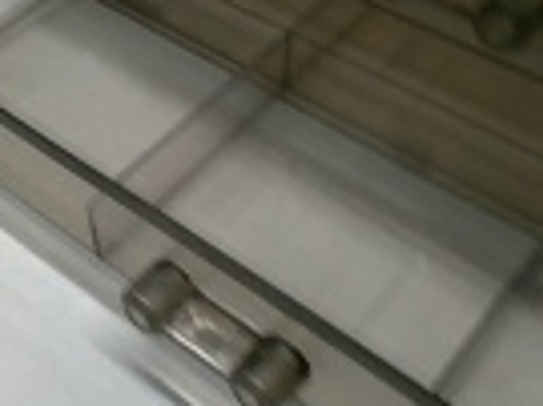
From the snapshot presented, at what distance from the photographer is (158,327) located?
0.508 feet

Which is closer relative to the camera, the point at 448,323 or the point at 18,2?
the point at 448,323

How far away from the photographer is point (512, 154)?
7.27 inches

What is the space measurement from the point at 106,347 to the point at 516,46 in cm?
9.4

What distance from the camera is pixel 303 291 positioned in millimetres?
180

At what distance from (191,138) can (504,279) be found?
7.1 cm

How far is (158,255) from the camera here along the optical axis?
0.523ft

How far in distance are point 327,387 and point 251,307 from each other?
1.9 centimetres

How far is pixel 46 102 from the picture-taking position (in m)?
0.21

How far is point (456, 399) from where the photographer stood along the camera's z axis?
166mm

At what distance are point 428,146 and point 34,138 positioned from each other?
86mm

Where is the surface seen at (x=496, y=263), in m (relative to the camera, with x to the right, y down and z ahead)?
(0.046, 0.012, 0.188)

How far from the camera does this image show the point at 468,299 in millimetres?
181

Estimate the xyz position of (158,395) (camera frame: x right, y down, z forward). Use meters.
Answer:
(-0.021, 0.036, 0.162)

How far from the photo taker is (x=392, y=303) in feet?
0.59

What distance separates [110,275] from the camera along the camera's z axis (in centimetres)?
17.9

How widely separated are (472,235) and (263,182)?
0.05 metres

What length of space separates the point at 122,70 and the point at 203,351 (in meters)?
0.10

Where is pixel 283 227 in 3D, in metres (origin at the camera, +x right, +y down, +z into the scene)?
(0.002, 0.005, 0.190)

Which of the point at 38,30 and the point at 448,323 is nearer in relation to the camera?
the point at 448,323
